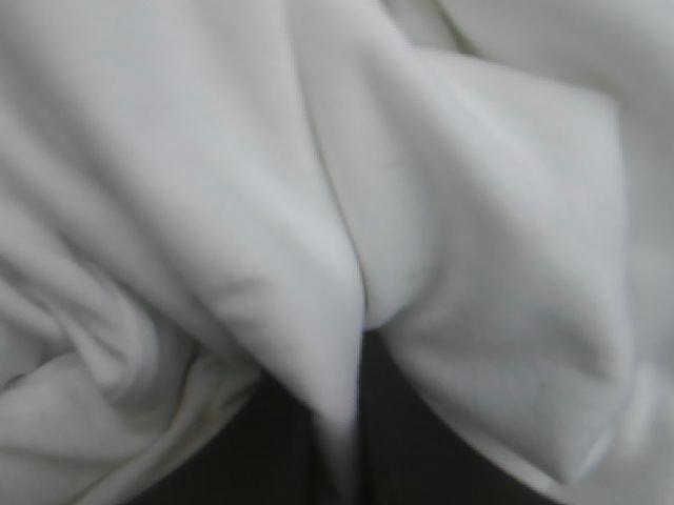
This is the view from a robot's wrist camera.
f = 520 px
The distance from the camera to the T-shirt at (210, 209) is 3.5 in.
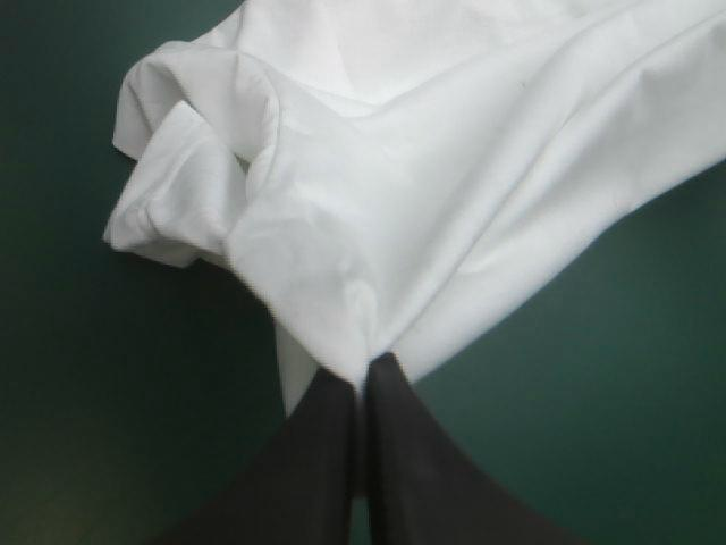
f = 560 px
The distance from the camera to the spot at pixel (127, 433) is 10.6 in.
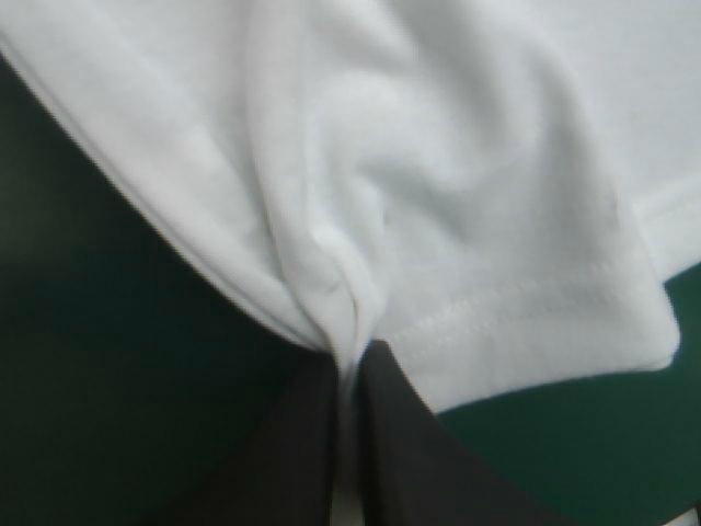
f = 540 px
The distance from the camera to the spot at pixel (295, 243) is 4.2 in.
